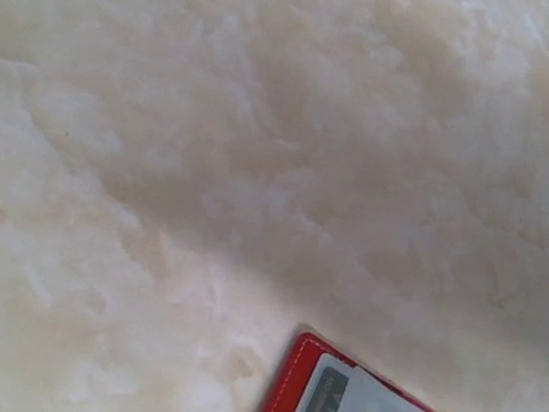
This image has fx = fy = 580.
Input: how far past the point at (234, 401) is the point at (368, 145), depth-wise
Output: 58 mm
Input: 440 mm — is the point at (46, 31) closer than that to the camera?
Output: Yes
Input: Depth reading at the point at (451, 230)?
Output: 308 mm
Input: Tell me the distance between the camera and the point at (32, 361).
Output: 219 mm
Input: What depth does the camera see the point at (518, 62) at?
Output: 358 mm
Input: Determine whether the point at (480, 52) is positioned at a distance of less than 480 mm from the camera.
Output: Yes
